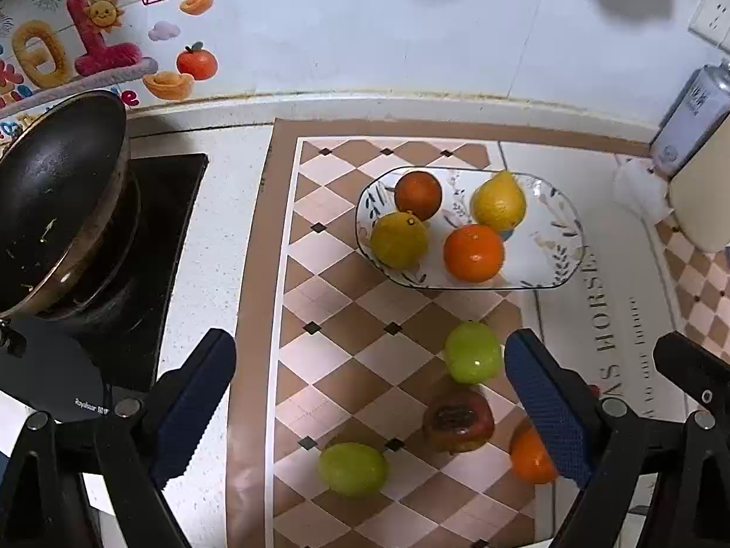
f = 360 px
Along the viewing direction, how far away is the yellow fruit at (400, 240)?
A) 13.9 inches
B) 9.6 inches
A

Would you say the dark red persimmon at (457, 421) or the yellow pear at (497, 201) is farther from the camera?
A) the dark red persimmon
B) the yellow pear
B

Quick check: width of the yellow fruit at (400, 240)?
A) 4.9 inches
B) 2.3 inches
B

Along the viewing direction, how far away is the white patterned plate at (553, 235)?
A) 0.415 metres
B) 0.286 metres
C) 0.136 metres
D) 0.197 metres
A

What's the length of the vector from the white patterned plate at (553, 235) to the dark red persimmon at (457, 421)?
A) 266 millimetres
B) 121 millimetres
A

